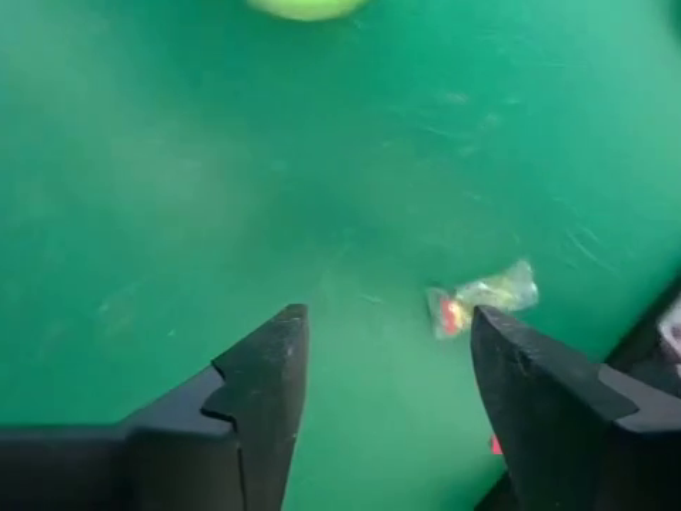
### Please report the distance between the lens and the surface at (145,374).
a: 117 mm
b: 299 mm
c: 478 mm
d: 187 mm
b

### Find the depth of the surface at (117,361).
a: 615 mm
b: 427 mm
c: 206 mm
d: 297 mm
d

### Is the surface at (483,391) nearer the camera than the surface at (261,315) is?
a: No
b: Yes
b

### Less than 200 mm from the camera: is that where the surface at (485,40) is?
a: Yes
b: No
b

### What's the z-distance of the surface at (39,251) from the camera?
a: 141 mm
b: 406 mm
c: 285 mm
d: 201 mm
c

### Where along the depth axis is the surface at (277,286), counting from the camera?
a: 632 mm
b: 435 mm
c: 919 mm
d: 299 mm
d

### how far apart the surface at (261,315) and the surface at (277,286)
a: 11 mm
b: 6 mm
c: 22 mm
c

